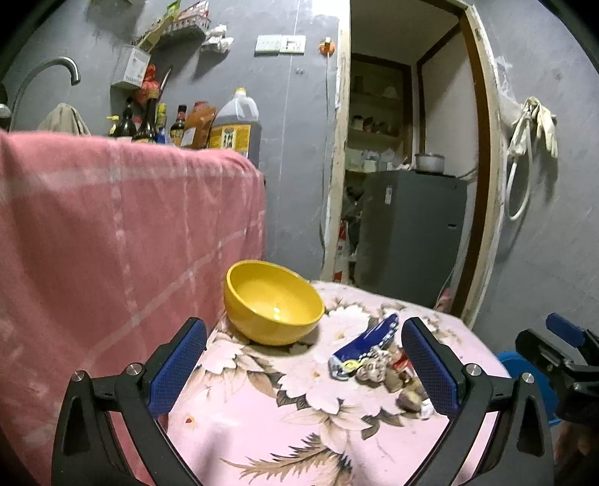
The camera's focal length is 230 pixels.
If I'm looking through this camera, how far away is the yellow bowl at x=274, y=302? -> Roughly 359 mm
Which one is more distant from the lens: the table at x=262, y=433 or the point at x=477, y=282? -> The point at x=477, y=282
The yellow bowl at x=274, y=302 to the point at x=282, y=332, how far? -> Roughly 111 mm
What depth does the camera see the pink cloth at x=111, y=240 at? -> Roughly 111 mm
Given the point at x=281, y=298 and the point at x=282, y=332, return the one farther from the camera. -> The point at x=281, y=298
